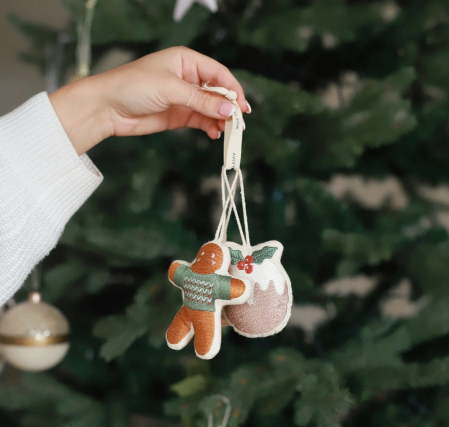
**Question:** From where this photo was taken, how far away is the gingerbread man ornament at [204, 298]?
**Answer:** 621 mm.

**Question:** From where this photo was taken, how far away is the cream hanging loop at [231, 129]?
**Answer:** 647 mm.

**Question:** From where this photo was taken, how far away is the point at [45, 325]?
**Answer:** 913 mm.

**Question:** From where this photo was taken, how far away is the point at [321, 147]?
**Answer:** 869 mm.

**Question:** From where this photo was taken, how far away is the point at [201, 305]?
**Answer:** 623 mm.

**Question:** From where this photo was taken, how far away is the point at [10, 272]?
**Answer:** 674 mm.

